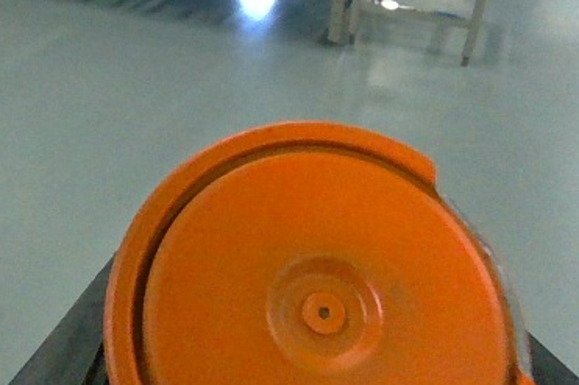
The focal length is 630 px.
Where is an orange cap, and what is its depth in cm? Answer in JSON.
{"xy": [311, 324], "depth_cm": 6.7}
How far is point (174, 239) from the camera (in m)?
0.07
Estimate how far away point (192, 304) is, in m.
0.07
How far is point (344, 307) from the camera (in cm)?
6.7
